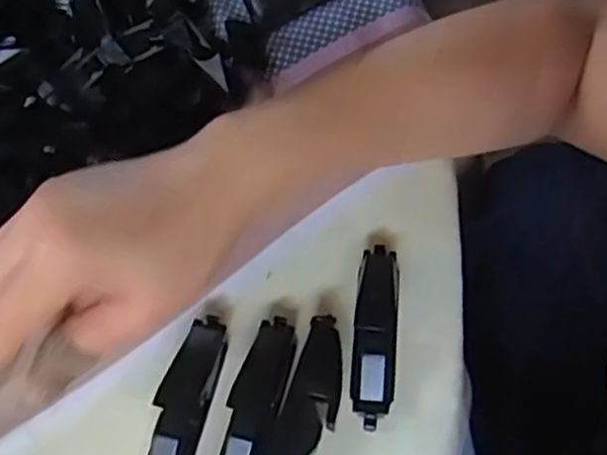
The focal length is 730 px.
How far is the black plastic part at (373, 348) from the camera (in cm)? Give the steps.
Endpoints: (380, 243), (370, 431)
Actual size ~ 8.4 cm
Size in the image = sqrt((380 - 370)**2 + (431 - 243)**2) = 188 px
Depth = focal length * actual size / size in the image = 730 * 8.4 / 188 = 32.6 cm
